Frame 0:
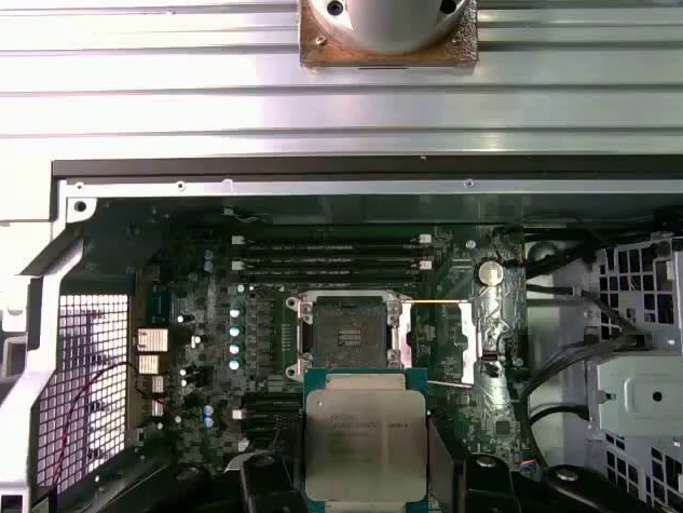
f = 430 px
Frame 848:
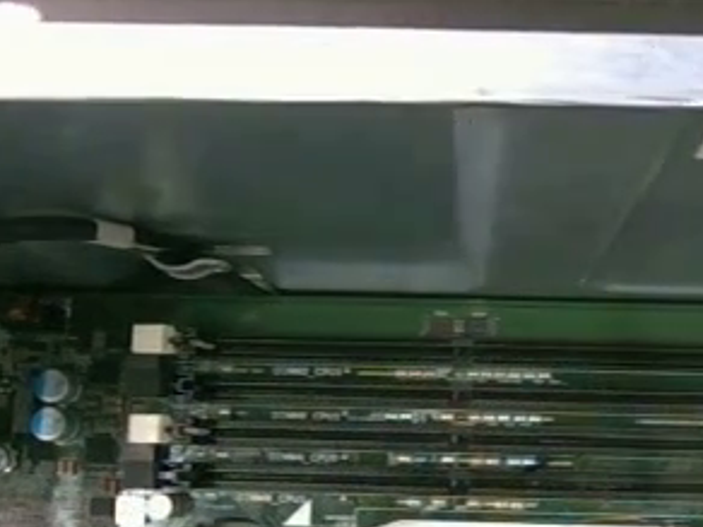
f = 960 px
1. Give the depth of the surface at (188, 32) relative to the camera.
Approximately 0.086 meters
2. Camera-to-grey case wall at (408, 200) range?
Approximately 0.157 meters
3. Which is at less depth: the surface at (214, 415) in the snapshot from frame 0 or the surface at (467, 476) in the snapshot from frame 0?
The surface at (467, 476) in the snapshot from frame 0
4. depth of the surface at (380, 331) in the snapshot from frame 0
Approximately 0.340 meters
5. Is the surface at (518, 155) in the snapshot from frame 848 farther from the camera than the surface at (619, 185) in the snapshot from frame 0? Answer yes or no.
No
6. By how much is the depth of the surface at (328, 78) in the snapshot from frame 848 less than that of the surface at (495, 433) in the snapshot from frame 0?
0.253 meters
